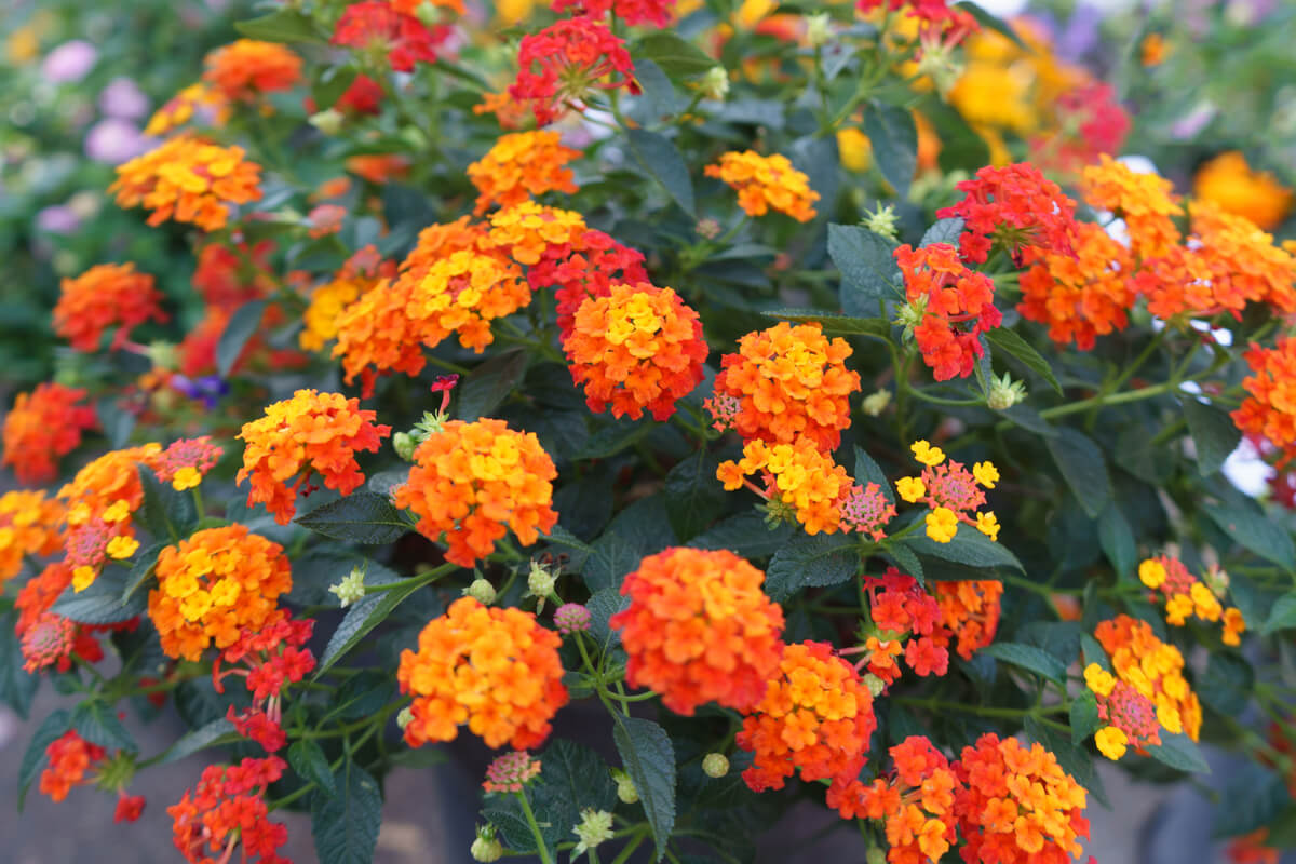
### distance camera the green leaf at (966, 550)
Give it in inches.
Around 10.6 in

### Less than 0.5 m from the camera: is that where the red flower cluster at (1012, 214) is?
Yes

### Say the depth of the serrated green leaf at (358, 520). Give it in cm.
Around 26.5 cm

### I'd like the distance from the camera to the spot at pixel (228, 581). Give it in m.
Around 0.269 m

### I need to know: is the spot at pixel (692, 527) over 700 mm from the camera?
No

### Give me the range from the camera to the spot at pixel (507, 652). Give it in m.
Around 0.227 m

